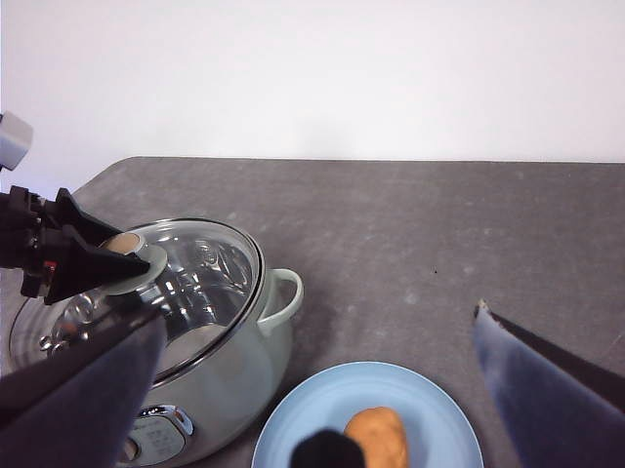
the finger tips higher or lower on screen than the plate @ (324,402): higher
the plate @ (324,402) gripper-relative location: 0.005 meters to the right, 0.253 meters down, 0.242 meters forward
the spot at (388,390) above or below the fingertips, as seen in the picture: below
